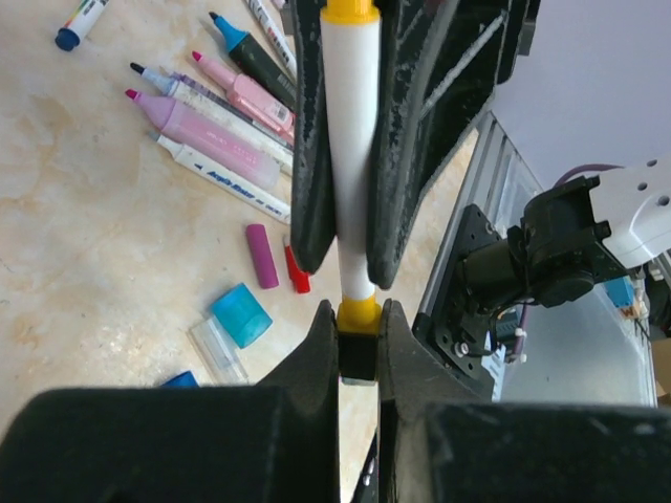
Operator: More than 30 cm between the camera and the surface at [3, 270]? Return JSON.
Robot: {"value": false}
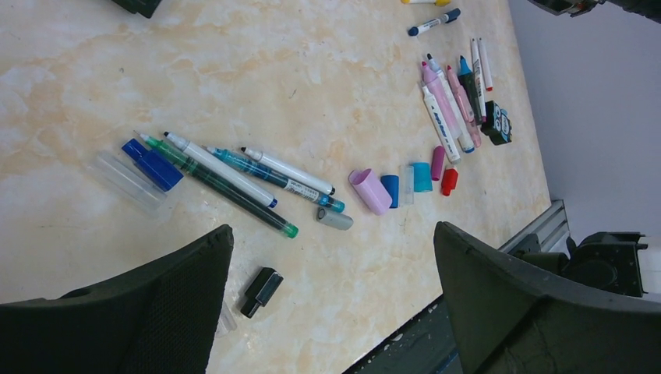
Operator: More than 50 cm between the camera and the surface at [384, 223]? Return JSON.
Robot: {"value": false}
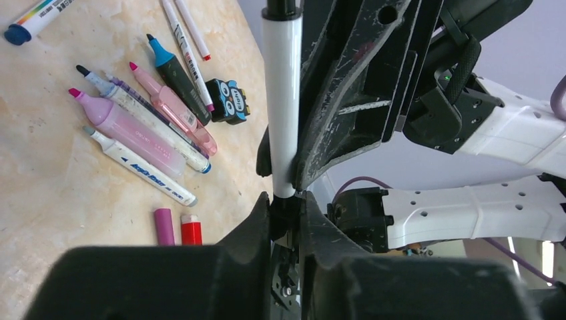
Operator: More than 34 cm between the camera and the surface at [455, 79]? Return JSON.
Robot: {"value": false}
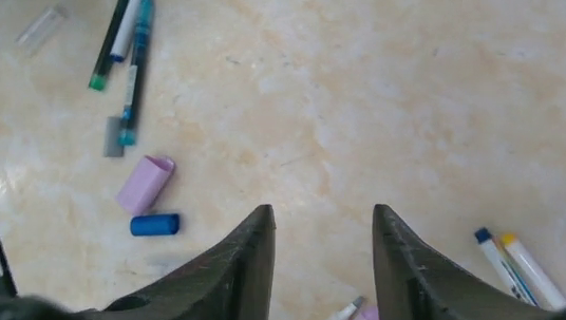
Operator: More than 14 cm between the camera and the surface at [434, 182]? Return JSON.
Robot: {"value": true}
